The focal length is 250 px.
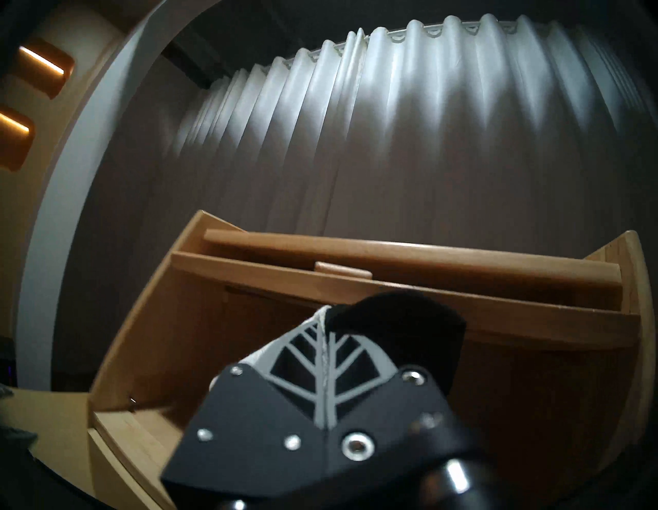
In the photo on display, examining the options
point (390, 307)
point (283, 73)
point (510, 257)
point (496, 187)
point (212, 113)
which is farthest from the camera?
point (212, 113)

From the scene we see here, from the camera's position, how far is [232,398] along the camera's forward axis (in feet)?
0.22

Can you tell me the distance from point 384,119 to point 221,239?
1255 mm

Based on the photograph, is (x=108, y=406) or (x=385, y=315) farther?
(x=108, y=406)

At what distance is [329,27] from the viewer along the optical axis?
2.61m

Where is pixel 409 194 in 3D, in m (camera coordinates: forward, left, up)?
(1.074, -0.368, 0.256)

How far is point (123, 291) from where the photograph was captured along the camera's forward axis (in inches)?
70.56

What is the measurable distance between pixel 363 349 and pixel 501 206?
3.497 feet

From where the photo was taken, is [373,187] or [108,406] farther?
[373,187]

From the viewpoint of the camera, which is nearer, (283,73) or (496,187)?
(496,187)

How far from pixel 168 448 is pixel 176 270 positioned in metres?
0.17

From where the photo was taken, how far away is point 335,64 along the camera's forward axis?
149.8 centimetres

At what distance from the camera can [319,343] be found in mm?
98

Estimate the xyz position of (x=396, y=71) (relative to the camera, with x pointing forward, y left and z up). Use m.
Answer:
(1.292, -0.402, 1.020)

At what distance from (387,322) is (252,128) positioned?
6.042 feet

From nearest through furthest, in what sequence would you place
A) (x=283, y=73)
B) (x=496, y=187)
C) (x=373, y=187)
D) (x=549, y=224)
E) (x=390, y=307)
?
1. (x=390, y=307)
2. (x=549, y=224)
3. (x=496, y=187)
4. (x=373, y=187)
5. (x=283, y=73)

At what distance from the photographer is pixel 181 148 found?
2017 millimetres

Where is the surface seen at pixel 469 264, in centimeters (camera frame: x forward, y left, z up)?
(15.7, -9.4, -0.8)

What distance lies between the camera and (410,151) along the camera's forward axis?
1136mm

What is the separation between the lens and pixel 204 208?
1.59 metres

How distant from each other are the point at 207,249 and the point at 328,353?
0.24m

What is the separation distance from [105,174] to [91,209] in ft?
0.97

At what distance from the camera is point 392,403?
0.203 ft
